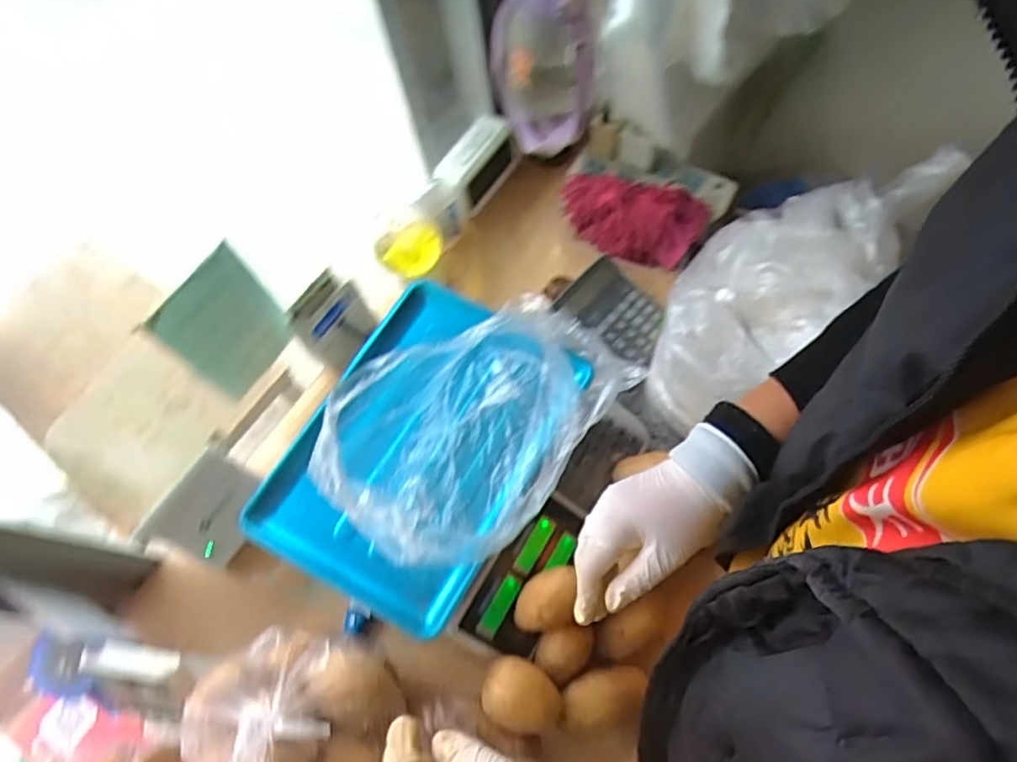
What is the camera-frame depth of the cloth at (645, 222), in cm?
85.3
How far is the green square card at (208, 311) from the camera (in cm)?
66.8
